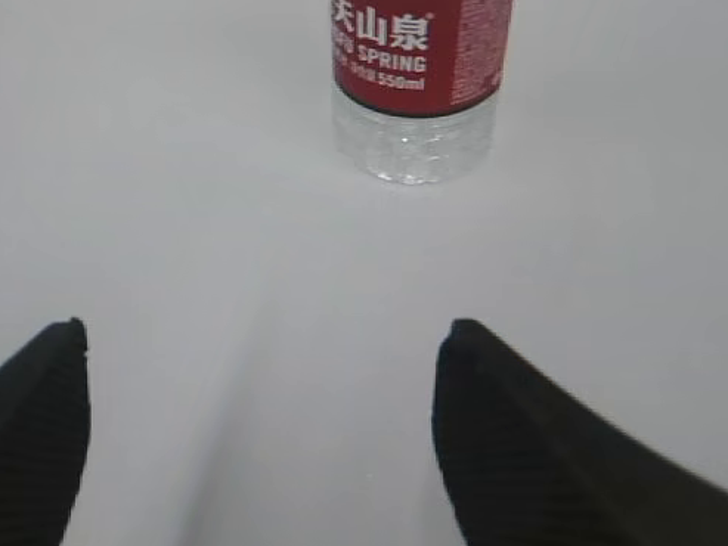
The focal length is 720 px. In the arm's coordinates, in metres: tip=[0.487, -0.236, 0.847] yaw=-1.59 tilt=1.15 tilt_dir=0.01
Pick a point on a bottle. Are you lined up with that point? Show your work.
Bottle: pixel (421, 30)
Going straight down, the gripper lands at: (275, 525)
Offset right in the image: about 0.054 m
Offset up in the image: about 0.129 m
Image right, in the arm's axes = (cos(yaw), sin(yaw)) = (cos(-1.59), sin(-1.59)) = (-0.019, -1.000)
Image up, in the arm's axes = (-sin(yaw), cos(yaw)) = (1.000, -0.019)
Move = offset right * image right + offset up * image up = 0.054 * (-0.019, -1.000) + 0.129 * (1.000, -0.019) = (0.128, -0.056) m
Goal = tip + move = (0.487, -0.236) + (0.128, -0.056) = (0.615, -0.292) m
Distance to move = sqrt(0.128^2 + (-0.056)^2) = 0.140 m
Lined up (within 0.02 m)? 0.140 >= 0.02, so no
